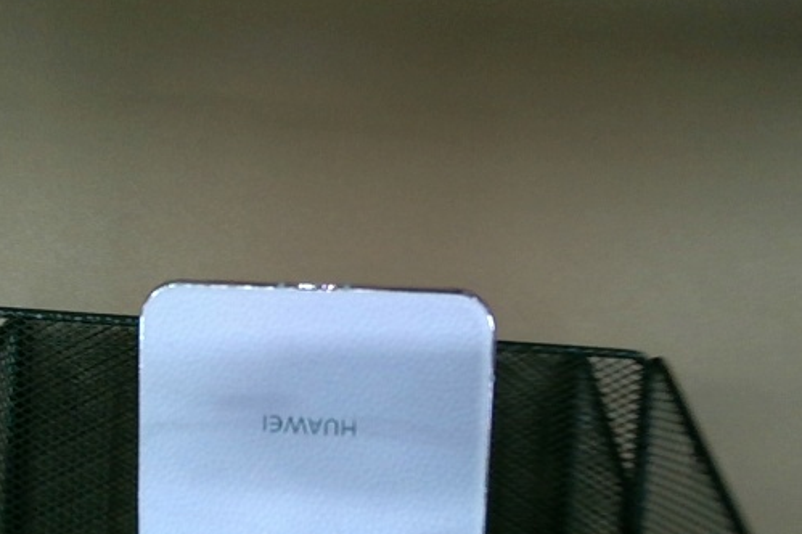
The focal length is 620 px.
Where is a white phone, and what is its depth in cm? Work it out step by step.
Position in the image: (315, 417)
Edge pixels: (140, 473), (484, 491)
Apparent size = √((484 - 140)² + (491 - 473)²) = 344 px
Physical size ≈ 7.3 cm
Distance = focal length · physical size / apparent size = 620 · 7.3 / 344 = 13.2 cm
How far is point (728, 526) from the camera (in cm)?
15.8
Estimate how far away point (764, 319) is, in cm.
27.6
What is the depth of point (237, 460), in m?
0.13
